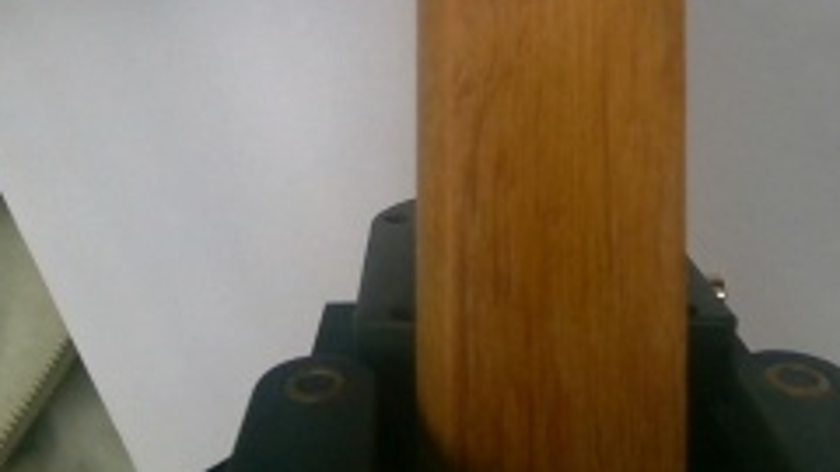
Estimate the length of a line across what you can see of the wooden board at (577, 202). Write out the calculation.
Physical span ≈ 2.5 cm
Endpoints: (421, 202), (684, 202)
Span in pixels = 684 - 421 = 263 px
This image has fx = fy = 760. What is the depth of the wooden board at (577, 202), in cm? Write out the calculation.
Depth = focal length * physical span / span in pixels = 760 * 2.5 / 263 = 7.2 cm
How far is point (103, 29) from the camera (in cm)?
21.8
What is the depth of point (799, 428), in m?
0.066
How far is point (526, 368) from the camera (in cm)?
7.2
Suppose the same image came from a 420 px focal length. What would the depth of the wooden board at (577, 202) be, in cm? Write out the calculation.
Depth = focal length * physical span / span in pixels = 420 * 2.5 / 263 = 4.0 cm
